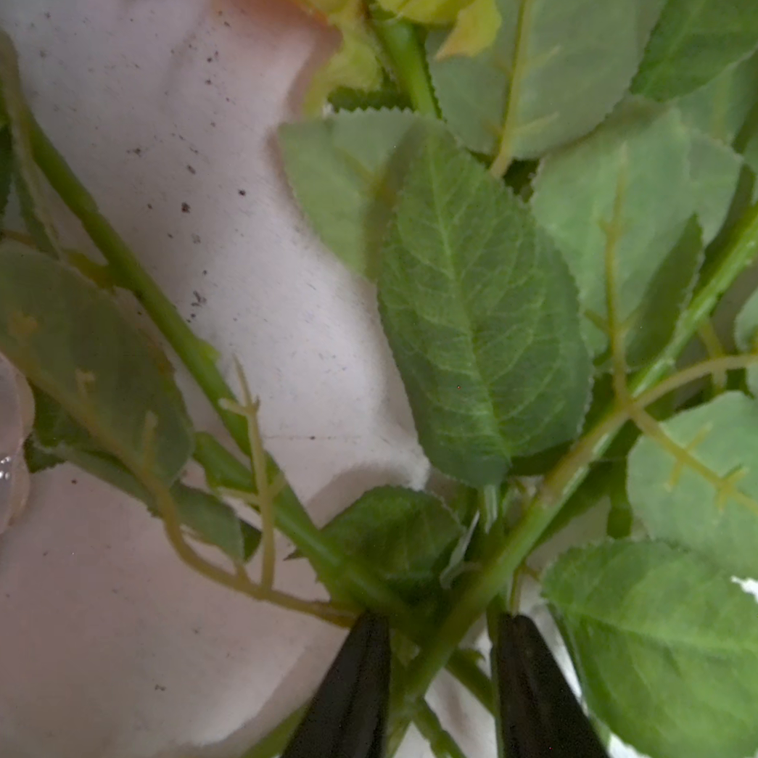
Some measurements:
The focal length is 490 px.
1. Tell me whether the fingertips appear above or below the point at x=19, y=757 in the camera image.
Above.
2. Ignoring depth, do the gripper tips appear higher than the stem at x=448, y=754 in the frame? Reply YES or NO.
YES.
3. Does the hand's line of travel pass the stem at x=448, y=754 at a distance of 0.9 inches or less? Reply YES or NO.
NO.
